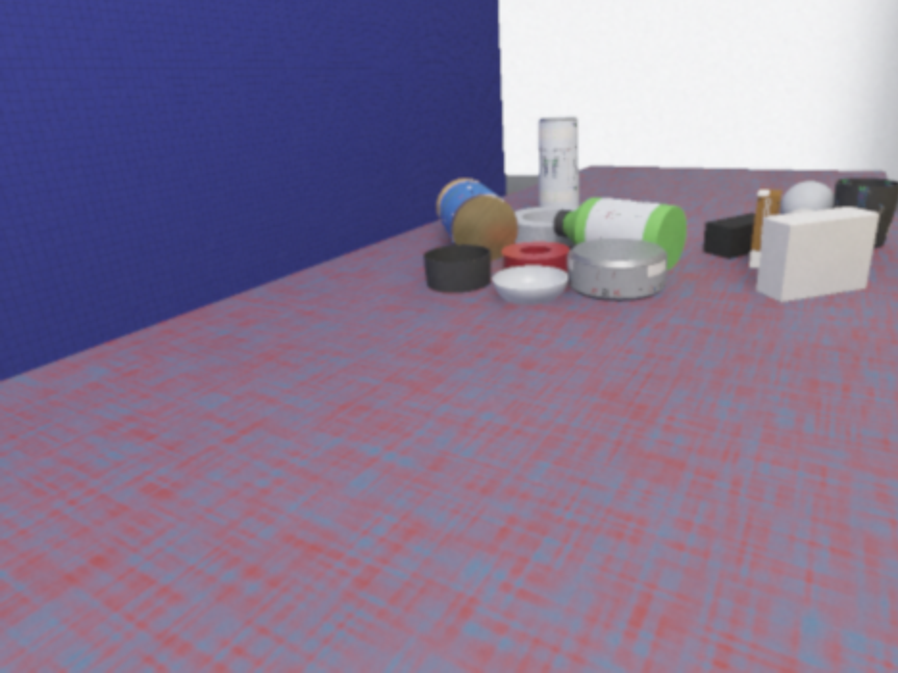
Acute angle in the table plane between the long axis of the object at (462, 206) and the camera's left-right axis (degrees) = 82
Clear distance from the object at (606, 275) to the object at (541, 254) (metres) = 0.020
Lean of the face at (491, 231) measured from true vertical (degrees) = 0
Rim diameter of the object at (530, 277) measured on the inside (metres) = 0.062
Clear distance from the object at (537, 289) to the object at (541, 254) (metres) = 0.018
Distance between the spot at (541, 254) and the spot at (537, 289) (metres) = 0.097
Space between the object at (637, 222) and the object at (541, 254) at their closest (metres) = 0.013
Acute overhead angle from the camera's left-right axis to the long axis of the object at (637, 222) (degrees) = 47
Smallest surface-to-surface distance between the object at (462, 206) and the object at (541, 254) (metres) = 0.008
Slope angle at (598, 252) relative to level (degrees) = 2
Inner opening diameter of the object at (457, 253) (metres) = 0.061
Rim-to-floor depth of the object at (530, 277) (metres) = 0.013
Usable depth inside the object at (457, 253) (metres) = 0.022
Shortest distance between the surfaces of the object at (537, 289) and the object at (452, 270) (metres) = 0.016
